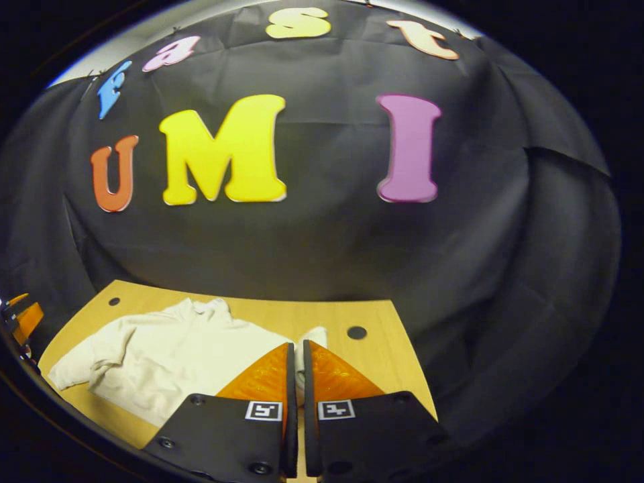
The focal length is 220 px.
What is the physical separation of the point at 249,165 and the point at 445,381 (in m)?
1.067

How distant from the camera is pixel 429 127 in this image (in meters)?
0.414

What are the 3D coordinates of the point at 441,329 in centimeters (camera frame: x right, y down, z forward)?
(43.0, 33.9, 61.4)

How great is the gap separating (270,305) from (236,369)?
277mm

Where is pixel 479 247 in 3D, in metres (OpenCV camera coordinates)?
(0.476, 0.017, 0.521)

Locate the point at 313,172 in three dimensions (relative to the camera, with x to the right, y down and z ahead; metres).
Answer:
(-0.016, -0.178, 0.468)

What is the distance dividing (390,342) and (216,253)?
1.785ft

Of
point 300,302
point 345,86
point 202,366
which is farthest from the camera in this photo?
point 300,302

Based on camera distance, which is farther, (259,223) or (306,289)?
(306,289)

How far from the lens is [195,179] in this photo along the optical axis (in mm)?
464

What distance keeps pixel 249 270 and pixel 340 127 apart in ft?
1.596

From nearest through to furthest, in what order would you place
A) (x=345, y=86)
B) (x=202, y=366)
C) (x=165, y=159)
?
(x=202, y=366) < (x=345, y=86) < (x=165, y=159)

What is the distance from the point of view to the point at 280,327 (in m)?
0.522

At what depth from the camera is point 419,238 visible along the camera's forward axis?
1.779 ft

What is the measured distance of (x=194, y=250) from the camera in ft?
1.813

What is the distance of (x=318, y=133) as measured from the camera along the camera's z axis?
0.432 meters

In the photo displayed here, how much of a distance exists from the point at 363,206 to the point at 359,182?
6.7cm

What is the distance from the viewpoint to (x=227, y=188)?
478 millimetres

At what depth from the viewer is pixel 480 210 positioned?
0.491 m

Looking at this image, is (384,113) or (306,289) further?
(306,289)

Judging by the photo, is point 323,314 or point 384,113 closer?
point 384,113

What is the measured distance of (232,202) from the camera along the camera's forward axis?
1.621ft

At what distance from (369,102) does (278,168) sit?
0.944ft
